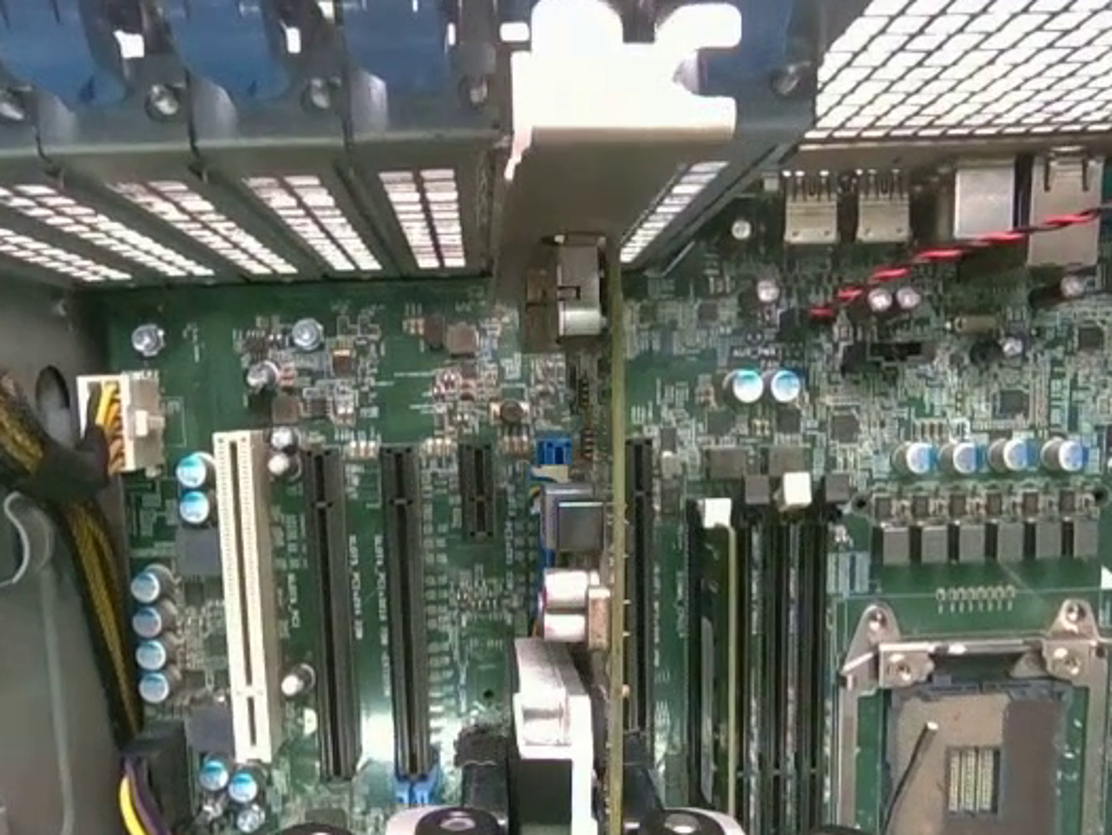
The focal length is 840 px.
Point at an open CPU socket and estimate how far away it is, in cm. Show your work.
Location: (971, 761)
Opposite edges: (838, 749), (1105, 758)
Apparent span = √((1105 − 838)² + (758 − 749)²) = 267 px
True span ≈ 7.7 cm
Distance from the camera = focal length × true span / apparent span = 840 × 7.7 / 267 = 24.2 cm
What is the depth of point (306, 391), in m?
0.220
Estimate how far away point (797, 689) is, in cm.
23.0
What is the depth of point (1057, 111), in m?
0.168
